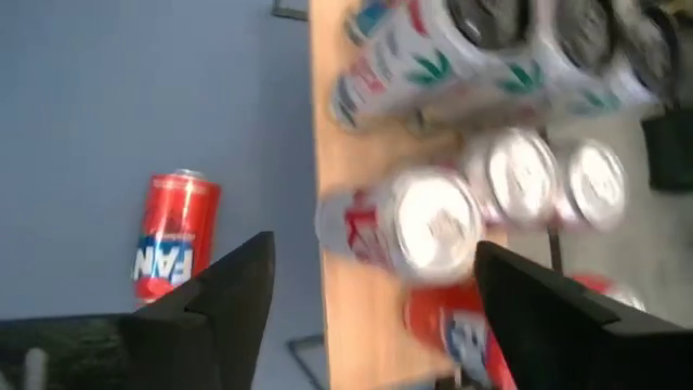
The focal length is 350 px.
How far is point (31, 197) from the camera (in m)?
0.32
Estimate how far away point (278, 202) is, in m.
0.41
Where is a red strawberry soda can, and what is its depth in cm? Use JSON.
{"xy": [174, 248], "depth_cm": 30.6}
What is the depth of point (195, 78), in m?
0.38
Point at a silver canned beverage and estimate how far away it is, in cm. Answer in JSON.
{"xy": [403, 223], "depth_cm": 16.8}
